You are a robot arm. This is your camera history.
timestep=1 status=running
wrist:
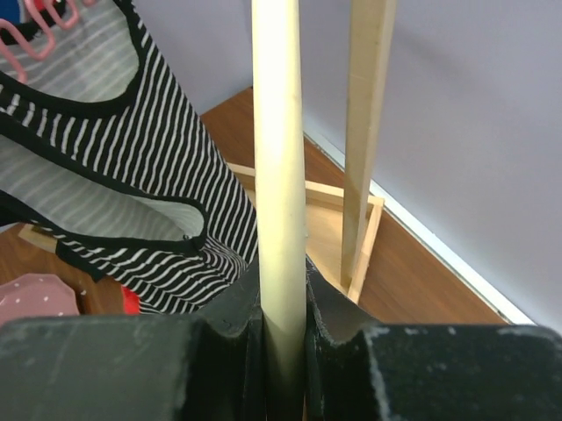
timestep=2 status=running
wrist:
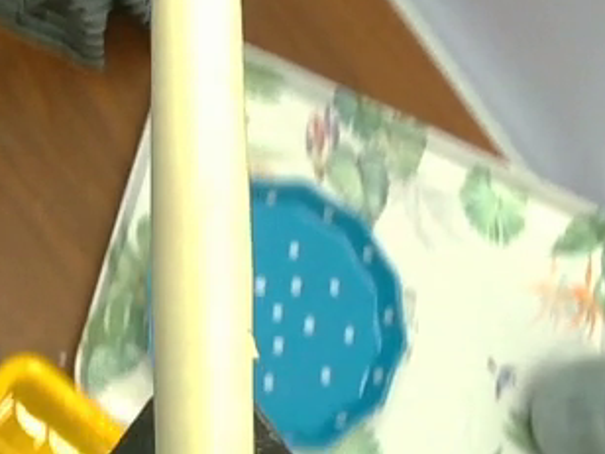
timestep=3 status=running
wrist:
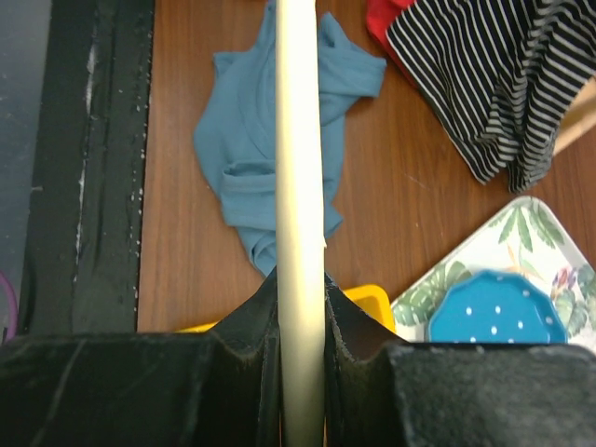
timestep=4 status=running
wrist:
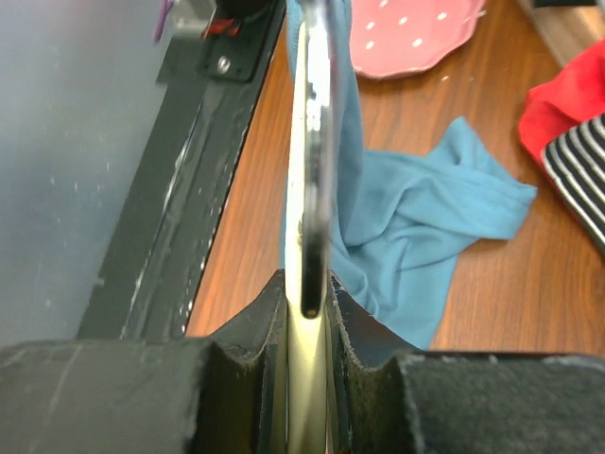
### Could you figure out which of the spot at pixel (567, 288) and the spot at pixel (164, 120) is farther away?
The spot at pixel (164, 120)

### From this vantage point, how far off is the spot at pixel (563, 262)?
About 333 millimeters

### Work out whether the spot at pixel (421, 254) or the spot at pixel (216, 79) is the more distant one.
The spot at pixel (216, 79)

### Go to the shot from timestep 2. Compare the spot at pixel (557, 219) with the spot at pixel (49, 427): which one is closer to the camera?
The spot at pixel (49, 427)

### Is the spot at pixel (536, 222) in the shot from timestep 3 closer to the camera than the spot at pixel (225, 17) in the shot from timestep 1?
Yep

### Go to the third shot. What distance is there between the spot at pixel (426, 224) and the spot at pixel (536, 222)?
About 168 millimeters

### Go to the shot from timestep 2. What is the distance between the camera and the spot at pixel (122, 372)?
About 504 millimeters

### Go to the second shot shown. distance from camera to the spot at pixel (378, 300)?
About 589 millimeters

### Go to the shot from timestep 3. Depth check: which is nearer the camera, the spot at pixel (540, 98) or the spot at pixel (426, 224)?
The spot at pixel (540, 98)

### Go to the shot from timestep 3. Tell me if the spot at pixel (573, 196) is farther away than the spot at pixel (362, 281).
Yep

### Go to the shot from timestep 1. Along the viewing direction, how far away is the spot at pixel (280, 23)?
About 81 millimeters

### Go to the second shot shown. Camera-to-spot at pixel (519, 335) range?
About 661 millimeters

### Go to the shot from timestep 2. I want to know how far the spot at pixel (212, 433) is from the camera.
About 84 millimeters

